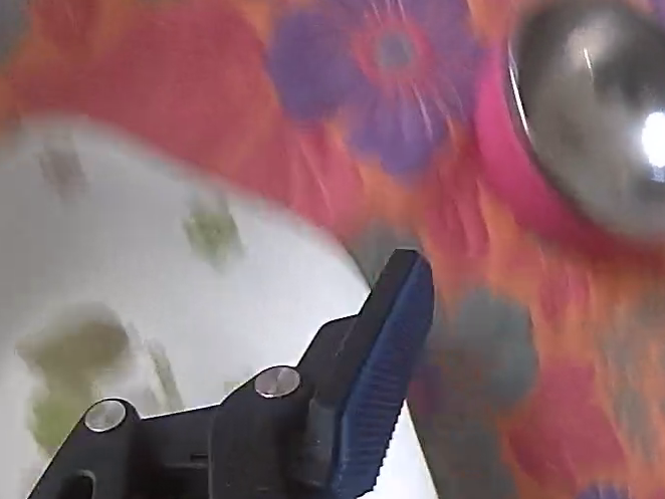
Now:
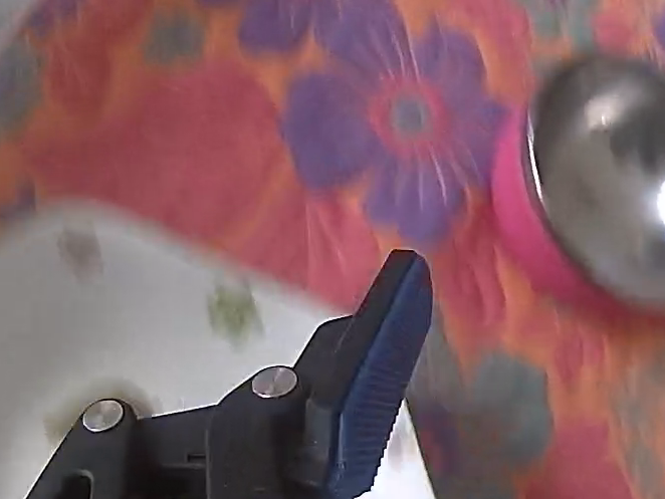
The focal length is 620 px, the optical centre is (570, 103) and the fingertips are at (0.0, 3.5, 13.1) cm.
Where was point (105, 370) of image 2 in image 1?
[86, 292]
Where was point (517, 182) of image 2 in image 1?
[502, 118]
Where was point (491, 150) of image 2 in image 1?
[475, 88]
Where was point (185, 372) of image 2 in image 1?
[164, 292]
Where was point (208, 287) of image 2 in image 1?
[186, 208]
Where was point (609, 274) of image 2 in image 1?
[594, 208]
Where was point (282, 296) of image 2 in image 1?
[266, 215]
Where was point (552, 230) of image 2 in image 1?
[538, 165]
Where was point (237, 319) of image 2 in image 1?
[217, 240]
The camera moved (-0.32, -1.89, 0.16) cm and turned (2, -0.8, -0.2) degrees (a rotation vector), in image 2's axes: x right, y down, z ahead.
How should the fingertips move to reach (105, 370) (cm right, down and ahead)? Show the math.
In image 1: (86, 292)
Lens distortion: too large to triangulate
Depth by eye ≈ 14.0 cm
Right of the camera ≈ -14.6 cm
Down from the camera ≈ 8.4 cm
From the fingertips = (right, down, depth) − fingertips = (-14.6, 8.4, 14.0) − (0.0, 3.5, 13.1) = (-14.6, 4.9, 0.9) cm
Is that point where the fingertips would close? no
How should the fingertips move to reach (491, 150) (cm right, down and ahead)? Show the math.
In image 1: (475, 88)
Lens distortion: small
Corrected for the turn = (475, 88) rotated by (-2, 0.8, 0.2) degrees = (484, 109)
Disparity in y = 109 − 150 = -41 px
Pixels from centre = 109 − 103 = 6 px
Depth = (focal length × move down − pixels from centre × move ahead) / disparity = (620 × (-1.89) − 6 × 0.16) / (-41) = (-1171.8 − 0.96) / (-41) = -1172.76 / (-41) = 28.6 cm
Right of the camera = (x − centre x) × depth / focal length = (491 − 570) × 28.6 / 620 = -3.6 cm
Down from the camera = (y − centre y) × depth / focal length = (150 − 103) × 28.6 / 620 = 2.2 cm
From the fingertips = (right, down, depth) − fingertips = (-3.6, 2.2, 28.6) − (0.0, 3.5, 13.1) = (-3.6, -1.3, 15.5) cm
Is that point where the fingertips would close? no
